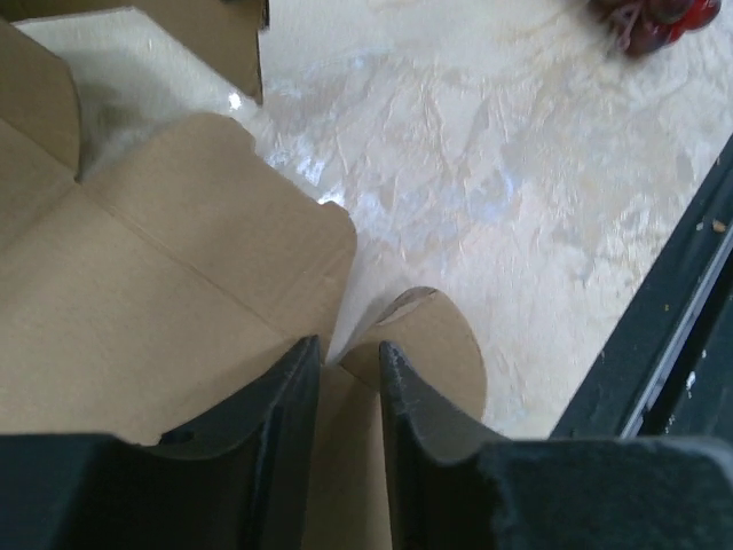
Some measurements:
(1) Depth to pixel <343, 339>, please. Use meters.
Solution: It's 0.16 m away.
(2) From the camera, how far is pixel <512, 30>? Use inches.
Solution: About 9 in from the camera.
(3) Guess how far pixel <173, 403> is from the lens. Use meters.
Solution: About 0.13 m.
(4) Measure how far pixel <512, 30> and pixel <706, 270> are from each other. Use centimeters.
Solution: Close to 16 cm.
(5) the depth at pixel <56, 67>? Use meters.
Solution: I'd estimate 0.13 m.
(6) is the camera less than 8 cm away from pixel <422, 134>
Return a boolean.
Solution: False
